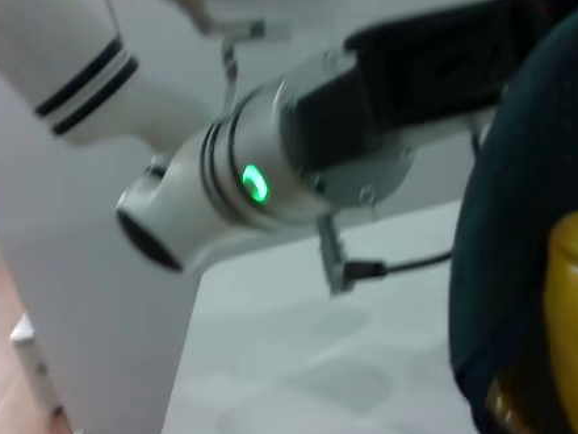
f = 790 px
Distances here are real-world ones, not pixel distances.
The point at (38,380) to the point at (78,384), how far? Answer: 37 centimeters
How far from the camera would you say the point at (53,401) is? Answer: 193 centimeters
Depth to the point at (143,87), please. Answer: 41 centimeters
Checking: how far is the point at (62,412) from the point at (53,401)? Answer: 7 centimeters
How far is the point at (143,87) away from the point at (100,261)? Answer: 110 centimeters
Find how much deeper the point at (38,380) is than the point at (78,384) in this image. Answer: 32 centimeters
